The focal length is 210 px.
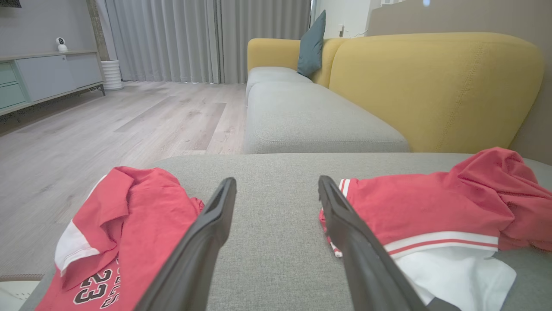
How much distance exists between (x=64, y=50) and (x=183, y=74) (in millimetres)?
1546

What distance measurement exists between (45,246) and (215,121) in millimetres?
1347

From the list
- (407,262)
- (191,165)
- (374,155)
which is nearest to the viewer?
(407,262)

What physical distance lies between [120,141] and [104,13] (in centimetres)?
297.9

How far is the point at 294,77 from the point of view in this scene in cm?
178.0

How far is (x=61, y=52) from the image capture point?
71.65 inches

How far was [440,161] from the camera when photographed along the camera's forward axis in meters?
0.475

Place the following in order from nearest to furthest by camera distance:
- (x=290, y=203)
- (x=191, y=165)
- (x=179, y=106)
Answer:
1. (x=290, y=203)
2. (x=191, y=165)
3. (x=179, y=106)

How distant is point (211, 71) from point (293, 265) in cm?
379.2

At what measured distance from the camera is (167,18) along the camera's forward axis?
10.098 ft

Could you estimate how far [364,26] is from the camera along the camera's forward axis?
1.688 meters

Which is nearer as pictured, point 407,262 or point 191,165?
point 407,262

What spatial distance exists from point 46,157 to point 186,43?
9.227ft

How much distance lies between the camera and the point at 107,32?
2.934 meters

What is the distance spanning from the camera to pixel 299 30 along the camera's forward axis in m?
3.337

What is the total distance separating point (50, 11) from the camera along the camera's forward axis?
1.995 meters

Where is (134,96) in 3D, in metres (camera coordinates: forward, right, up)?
(2.508, -1.720, 0.838)

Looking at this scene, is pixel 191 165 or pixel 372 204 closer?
pixel 372 204

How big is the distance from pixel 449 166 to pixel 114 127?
202.5 cm

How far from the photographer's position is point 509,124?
24.85 inches

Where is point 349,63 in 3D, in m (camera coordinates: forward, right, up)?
(1.273, 0.450, 0.621)

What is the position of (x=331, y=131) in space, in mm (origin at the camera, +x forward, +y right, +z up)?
(701, 185, 113)

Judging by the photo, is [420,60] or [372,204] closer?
[372,204]
